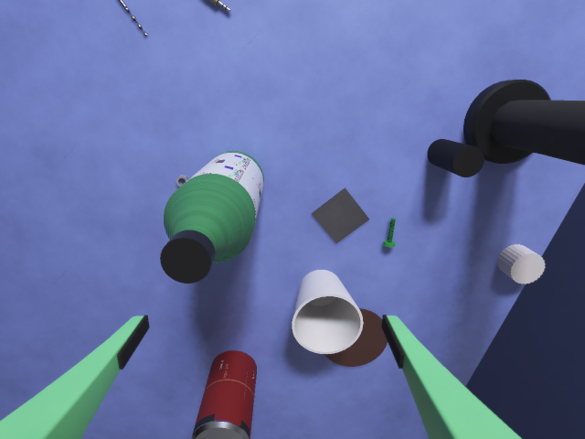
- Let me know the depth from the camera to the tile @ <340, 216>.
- 424 mm
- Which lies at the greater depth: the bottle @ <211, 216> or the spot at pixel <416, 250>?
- The spot at pixel <416, 250>
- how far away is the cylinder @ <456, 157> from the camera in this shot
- 340 mm
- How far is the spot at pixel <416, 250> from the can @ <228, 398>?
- 296 mm
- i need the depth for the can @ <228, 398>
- 408 mm
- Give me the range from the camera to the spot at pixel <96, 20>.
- 351 mm
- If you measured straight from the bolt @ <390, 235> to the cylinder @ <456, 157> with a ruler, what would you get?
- 126 mm
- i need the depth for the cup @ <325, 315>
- 449 mm
